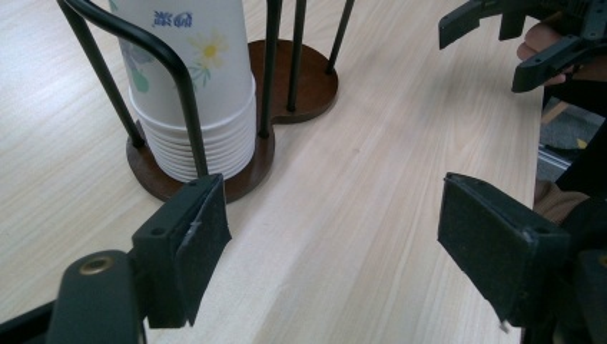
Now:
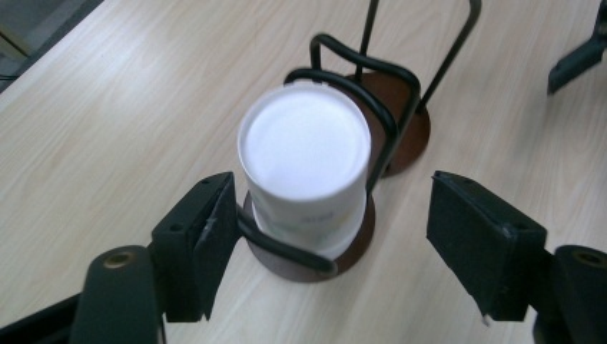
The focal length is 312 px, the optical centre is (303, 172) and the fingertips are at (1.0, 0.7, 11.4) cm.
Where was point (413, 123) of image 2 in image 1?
[322, 81]
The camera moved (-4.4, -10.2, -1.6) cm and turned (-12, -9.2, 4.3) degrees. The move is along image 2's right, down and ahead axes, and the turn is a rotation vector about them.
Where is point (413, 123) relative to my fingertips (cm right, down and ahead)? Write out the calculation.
In image 1: (322, 81)
Lens distortion: small
Corrected for the turn = (322, 81) rotated by (12, 9.2, -4.3) degrees = (367, -2)
Shift in y = -2 - 123 = -125 px
Pixels from centre = -2 - 172 = -174 px
Depth = (focal length * move down - pixels from centre * move ahead) / shift = (312 * (-10.2) - (-174) * (-1.6)) / (-125) = (-3182.4 - 278.4) / (-125) = -3460.8 / (-125) = 27.7 cm
Right of the camera = (x - centre x) * depth / focal length = (413 - 303) * 27.7 / 312 = 9.8 cm
Down from the camera = (y - centre y) * depth / focal length = (123 - 172) * 27.7 / 312 = -4.4 cm
Offset = (right, down, depth) - fingertips = (9.8, -4.4, 27.7) - (1.0, 0.7, 11.4) = (8.8, -5.1, 16.3) cm
Between the fingers? no
